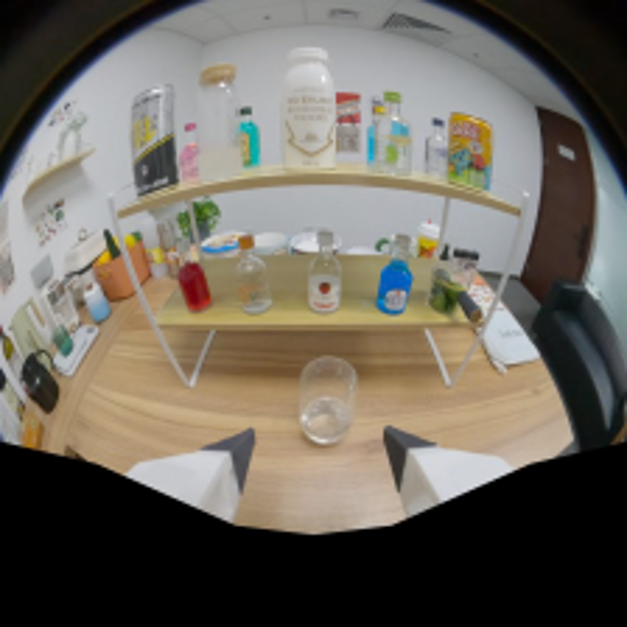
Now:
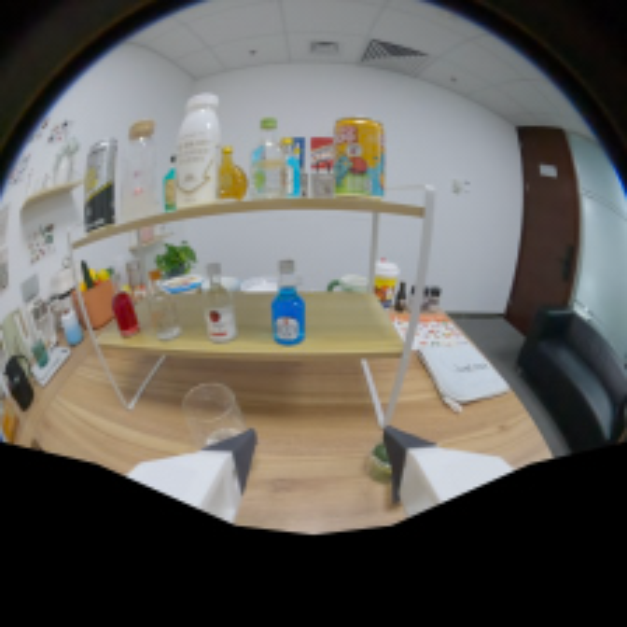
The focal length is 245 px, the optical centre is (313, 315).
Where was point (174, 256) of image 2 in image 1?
[198, 213]
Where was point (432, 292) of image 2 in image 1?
[471, 256]
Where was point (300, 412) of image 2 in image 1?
[377, 373]
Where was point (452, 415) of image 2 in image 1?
[498, 376]
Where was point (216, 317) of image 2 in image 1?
[326, 289]
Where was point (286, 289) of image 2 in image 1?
[398, 261]
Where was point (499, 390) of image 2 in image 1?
[532, 357]
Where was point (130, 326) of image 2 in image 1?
[201, 300]
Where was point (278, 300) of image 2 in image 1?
[389, 271]
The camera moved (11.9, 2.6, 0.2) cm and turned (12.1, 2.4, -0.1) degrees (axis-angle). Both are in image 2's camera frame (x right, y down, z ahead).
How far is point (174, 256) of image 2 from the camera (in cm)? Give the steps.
Same point in image 1: (198, 213)
Lens distortion: too large to triangulate
Depth ≈ 132.3 cm
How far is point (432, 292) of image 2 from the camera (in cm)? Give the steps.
Same point in image 1: (471, 256)
Lens distortion: too large to triangulate
Depth ≈ 73.0 cm
